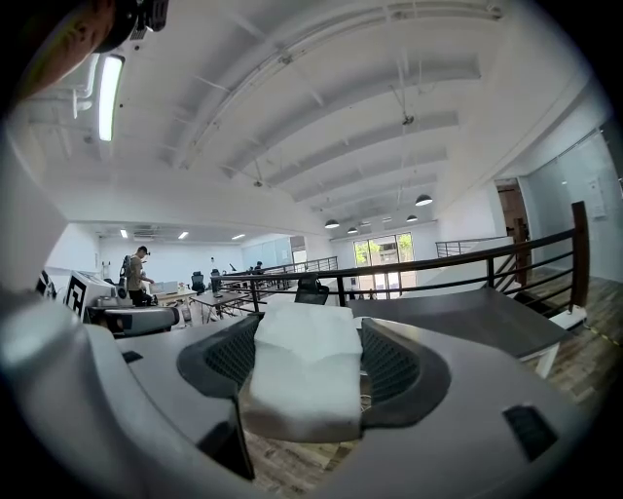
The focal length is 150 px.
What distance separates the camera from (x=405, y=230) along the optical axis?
21.173 feet

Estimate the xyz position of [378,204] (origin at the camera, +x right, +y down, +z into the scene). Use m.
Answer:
(3.274, -2.171, 6.657)

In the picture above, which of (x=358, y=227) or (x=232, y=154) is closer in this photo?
(x=232, y=154)

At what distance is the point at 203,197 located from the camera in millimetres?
3016

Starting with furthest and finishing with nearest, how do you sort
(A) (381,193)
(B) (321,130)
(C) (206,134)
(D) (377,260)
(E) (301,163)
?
(D) (377,260) → (A) (381,193) → (E) (301,163) → (B) (321,130) → (C) (206,134)

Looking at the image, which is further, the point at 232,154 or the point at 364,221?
the point at 364,221

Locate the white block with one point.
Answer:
(305, 375)

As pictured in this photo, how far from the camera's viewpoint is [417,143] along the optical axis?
2.971 metres

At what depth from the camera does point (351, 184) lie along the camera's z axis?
4941 mm

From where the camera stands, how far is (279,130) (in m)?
2.503

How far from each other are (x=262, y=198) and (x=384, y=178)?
441.1cm

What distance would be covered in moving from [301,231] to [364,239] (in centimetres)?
340.9

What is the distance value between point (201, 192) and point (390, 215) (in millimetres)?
7659

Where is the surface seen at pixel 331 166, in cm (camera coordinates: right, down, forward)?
(63.0, -253.0, 415.3)

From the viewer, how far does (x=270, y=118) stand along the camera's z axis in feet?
7.147

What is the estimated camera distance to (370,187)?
17.895 ft

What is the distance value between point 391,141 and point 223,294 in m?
5.129

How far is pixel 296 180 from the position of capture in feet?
15.692
